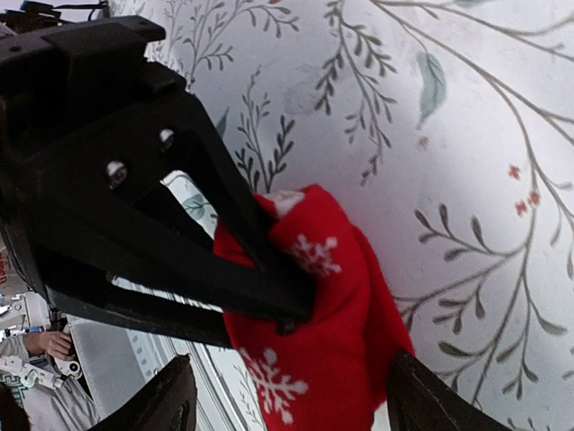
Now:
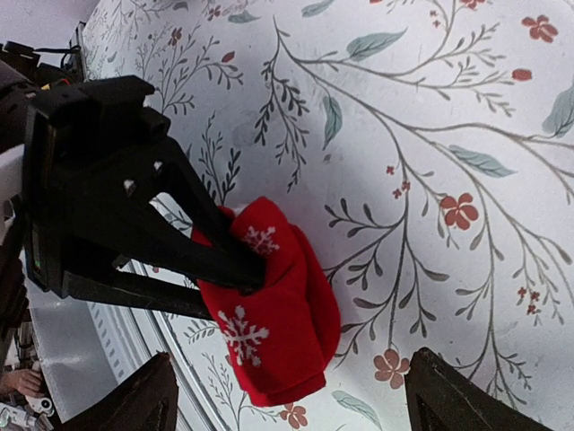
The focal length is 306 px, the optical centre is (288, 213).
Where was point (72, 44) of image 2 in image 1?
[102, 1]
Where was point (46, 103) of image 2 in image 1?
moved
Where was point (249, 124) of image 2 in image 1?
[308, 84]
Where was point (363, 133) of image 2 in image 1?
[478, 111]
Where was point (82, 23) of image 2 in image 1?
out of view
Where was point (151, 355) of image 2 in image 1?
[174, 352]
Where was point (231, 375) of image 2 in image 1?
hidden
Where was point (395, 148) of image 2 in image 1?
[522, 141]
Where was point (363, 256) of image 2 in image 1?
[462, 289]
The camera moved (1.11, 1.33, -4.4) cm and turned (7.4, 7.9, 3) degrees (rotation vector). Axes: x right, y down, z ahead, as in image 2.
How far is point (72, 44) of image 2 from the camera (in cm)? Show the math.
Match in image 1: (102, 1)
Lens distortion: too large to triangulate
Depth by eye ≈ 42.4 cm
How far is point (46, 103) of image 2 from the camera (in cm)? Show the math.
Match in image 1: it moved, so can't triangulate
Depth by eye ≈ 7.3 cm
